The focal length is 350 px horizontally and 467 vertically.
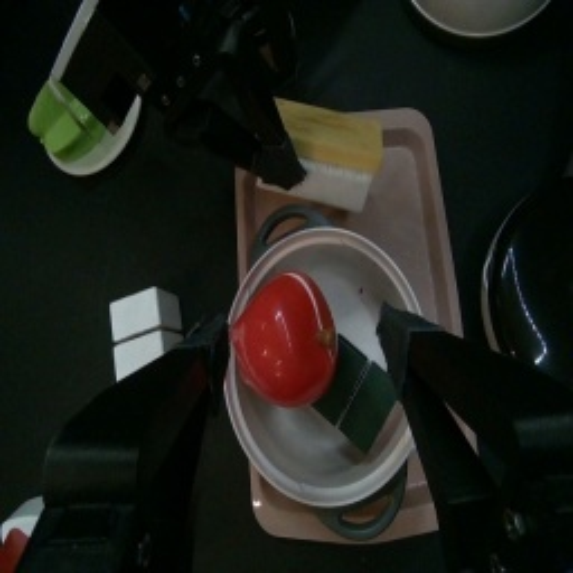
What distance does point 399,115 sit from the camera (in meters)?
0.25

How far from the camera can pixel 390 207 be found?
0.825 ft

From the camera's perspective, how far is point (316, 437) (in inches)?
8.97

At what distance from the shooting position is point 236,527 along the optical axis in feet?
0.77

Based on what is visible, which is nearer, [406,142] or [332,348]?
[332,348]

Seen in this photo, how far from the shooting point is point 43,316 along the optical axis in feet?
0.94

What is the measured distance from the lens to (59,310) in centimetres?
28.4

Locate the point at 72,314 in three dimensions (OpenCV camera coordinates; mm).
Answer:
(-174, 18, 281)

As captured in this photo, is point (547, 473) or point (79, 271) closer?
point (547, 473)

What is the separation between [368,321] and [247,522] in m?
0.13

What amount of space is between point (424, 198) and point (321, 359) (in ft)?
0.43

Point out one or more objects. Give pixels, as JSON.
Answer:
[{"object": "sushi", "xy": [339, 146]}]

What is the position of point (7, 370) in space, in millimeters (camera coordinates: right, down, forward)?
(-228, 52, 282)

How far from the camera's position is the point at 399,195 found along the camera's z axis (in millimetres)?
252

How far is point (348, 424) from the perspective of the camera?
0.20 metres

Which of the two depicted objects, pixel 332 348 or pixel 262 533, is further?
pixel 262 533

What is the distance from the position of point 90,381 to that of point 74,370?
0.63 inches

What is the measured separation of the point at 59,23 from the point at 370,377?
381 millimetres
